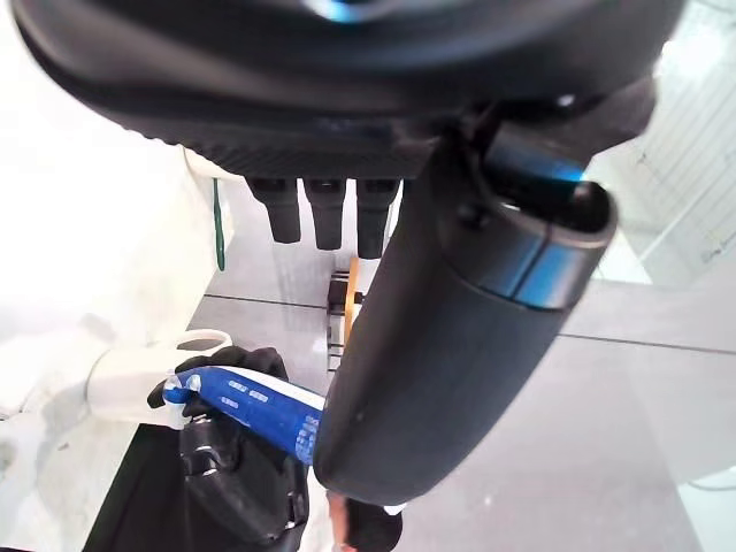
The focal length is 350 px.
What's the distance from my viewpoint to point 395,351, in cm? Number only.
Answer: 6.6
What's the distance from my viewpoint to point 480,30, in cm? Number only.
Answer: 4.3
What's the distance from my viewpoint to point 477,397, in cm? Number only.
Answer: 6.7
